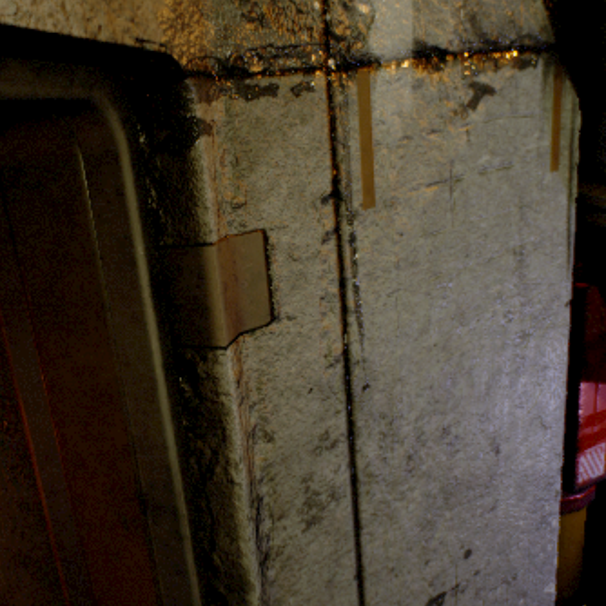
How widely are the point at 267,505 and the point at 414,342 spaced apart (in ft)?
1.69

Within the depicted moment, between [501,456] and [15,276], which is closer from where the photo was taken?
[15,276]

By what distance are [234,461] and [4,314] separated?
1.79 ft

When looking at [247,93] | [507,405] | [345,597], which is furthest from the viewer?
[507,405]

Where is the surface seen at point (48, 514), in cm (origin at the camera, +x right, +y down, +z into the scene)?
(-57, 48, 122)

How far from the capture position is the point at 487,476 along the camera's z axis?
1741mm

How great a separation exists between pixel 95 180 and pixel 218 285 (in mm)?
279

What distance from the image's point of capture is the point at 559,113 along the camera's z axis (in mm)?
1632

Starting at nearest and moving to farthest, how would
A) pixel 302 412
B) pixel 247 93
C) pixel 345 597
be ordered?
1. pixel 247 93
2. pixel 302 412
3. pixel 345 597

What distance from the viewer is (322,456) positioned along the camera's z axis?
132 cm

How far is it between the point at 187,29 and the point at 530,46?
0.95m

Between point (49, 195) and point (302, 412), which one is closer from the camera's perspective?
point (49, 195)

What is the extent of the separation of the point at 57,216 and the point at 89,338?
0.23m

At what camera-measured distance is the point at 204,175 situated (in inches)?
37.7

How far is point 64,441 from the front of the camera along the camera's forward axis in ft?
3.74

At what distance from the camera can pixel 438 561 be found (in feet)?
5.48

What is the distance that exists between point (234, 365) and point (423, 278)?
1.80 ft

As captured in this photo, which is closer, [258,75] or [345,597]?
[258,75]

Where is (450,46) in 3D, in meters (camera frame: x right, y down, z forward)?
(0.30, -0.55, 1.34)

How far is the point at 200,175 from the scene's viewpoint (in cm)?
96

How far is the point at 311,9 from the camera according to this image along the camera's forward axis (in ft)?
3.59

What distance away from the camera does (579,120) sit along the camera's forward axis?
1.69 metres

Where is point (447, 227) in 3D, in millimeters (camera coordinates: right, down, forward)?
(320, -173, 1443)
